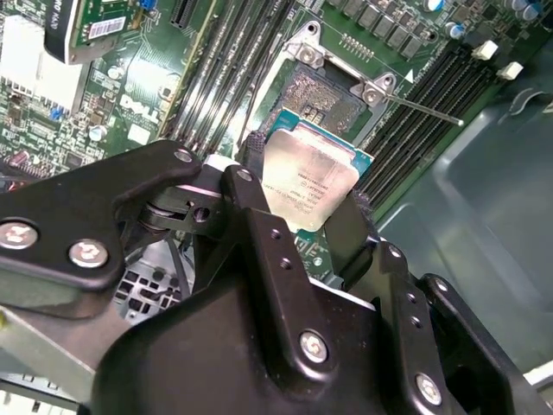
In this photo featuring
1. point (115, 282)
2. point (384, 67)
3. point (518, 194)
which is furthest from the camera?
point (384, 67)

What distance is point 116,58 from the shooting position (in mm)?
209

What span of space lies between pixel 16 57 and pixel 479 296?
11.37 inches

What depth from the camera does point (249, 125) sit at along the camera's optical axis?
22.8 centimetres

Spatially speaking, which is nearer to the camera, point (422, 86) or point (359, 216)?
point (359, 216)

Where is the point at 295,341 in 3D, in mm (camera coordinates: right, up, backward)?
(4, -24, -60)

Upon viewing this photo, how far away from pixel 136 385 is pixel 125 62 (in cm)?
21.0

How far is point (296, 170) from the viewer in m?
0.14

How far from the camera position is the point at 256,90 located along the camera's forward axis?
215 millimetres

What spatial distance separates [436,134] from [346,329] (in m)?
0.19

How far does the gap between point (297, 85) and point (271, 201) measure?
0.10 m

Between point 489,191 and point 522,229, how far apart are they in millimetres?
35

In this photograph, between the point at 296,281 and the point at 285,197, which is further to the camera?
the point at 285,197

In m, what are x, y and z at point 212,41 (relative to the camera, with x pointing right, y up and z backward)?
(-0.036, 0.096, -0.200)

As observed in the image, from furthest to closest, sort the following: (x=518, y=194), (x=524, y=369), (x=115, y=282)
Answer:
1. (x=518, y=194)
2. (x=524, y=369)
3. (x=115, y=282)

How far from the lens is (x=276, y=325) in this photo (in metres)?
0.06

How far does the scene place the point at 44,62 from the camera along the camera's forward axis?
20.4cm

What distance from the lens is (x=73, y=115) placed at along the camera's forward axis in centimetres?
23.0

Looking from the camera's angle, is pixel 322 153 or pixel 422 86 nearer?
pixel 322 153

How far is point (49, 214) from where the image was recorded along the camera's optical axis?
6.4 cm

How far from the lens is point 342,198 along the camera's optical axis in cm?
15.2

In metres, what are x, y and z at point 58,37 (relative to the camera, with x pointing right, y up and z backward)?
(-0.089, 0.069, -0.140)

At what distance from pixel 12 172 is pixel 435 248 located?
0.30 meters
